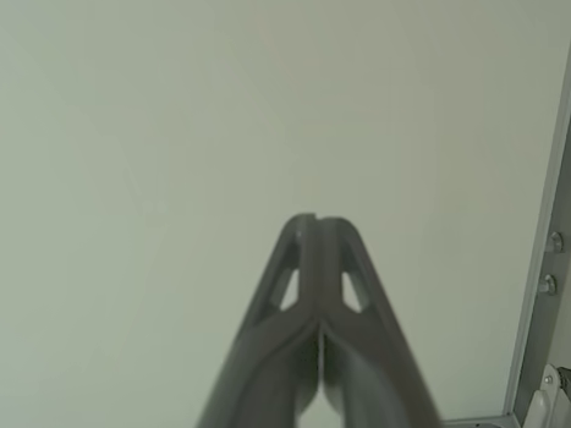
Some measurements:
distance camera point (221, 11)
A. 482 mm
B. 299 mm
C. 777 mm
C
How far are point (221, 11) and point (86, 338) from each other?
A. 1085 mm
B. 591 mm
B
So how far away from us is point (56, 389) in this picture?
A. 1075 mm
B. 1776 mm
A
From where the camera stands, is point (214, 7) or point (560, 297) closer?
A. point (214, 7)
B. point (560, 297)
A
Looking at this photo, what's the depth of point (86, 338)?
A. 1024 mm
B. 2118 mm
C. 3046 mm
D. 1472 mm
A
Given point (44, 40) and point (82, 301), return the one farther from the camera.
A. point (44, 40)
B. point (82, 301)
B
